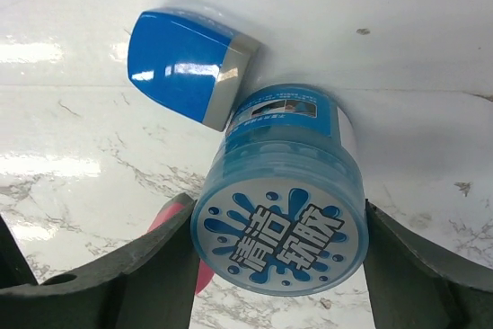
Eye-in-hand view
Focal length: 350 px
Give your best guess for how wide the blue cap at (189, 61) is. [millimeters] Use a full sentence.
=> For the blue cap at (189, 61), the width is 51 millimeters.
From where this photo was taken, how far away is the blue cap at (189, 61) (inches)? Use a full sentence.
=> Looking through the camera, the blue cap at (189, 61) is about 6.0 inches away.
